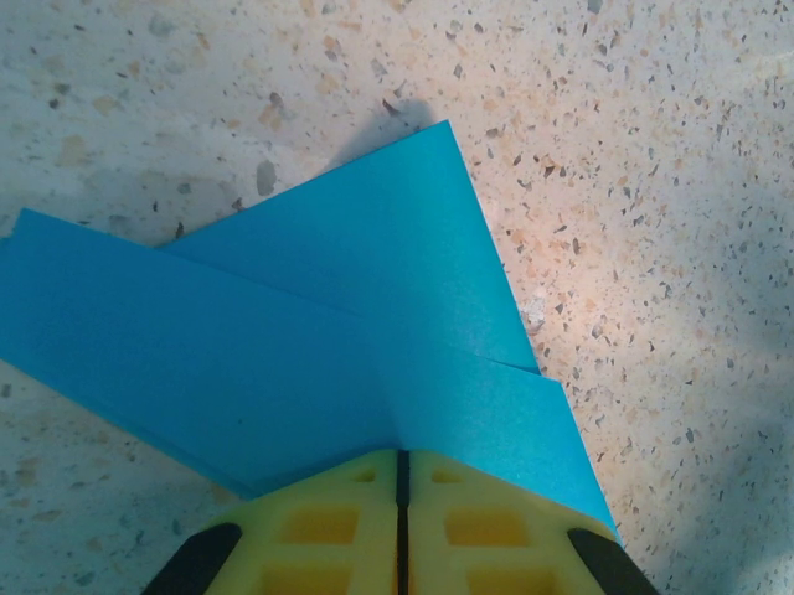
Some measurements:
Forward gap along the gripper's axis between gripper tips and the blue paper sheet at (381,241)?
1.3cm
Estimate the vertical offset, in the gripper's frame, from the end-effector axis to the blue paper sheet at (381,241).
up by 4.3cm
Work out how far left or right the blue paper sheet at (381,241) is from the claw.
left by 0.4cm
